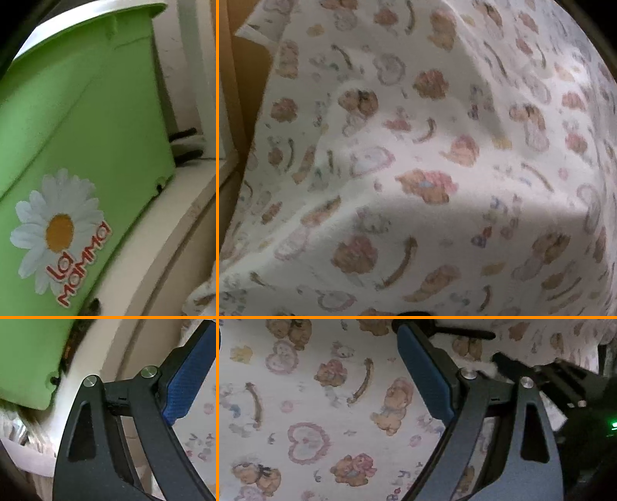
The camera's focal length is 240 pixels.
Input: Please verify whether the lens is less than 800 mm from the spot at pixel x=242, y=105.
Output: Yes.
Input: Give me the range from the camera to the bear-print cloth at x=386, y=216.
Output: Around 114 mm.
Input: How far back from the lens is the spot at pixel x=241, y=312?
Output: Around 194 mm.
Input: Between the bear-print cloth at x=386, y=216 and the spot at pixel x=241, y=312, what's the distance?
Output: Around 142 mm.
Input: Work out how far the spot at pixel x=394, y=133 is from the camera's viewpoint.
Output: Around 156 mm.
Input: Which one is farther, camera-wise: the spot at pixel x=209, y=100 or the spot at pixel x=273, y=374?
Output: The spot at pixel x=209, y=100.
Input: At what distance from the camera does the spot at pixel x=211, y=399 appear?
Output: Around 156 mm.
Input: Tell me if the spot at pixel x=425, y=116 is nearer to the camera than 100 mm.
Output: No.
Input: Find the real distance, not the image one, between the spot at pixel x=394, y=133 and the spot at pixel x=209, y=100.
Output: Around 237 mm.
